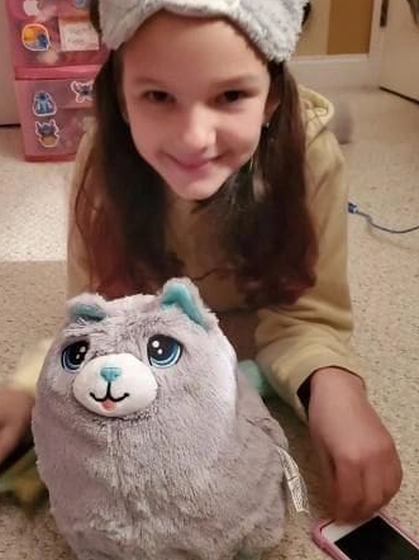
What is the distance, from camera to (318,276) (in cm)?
72

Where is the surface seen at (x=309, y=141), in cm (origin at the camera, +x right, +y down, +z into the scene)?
(10, -14, 70)

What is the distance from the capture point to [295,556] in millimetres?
545

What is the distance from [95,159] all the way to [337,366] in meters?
0.32

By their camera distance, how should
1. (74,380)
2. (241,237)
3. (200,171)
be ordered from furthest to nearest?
(241,237) → (200,171) → (74,380)

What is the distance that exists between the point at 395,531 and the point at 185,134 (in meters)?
0.36

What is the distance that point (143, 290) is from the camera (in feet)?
2.38

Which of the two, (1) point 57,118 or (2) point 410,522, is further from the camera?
(1) point 57,118

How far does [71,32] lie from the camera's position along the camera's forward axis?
1472mm

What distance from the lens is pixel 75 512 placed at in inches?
19.3

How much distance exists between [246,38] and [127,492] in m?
0.35

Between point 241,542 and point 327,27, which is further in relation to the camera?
point 327,27

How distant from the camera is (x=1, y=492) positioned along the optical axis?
1.96 ft

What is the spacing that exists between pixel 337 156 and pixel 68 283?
1.08ft

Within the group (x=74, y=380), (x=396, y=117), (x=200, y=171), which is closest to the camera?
(x=74, y=380)

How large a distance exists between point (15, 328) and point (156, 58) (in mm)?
463

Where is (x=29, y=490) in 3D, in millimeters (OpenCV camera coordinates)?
(-157, 184, 587)

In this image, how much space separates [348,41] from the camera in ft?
7.31

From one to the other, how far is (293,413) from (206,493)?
9.5 inches

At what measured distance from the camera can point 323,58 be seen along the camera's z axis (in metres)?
2.23

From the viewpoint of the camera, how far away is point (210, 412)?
1.61ft

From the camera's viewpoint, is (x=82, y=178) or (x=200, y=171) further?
(x=82, y=178)

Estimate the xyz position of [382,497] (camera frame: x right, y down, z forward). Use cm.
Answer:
(14, 18, 56)
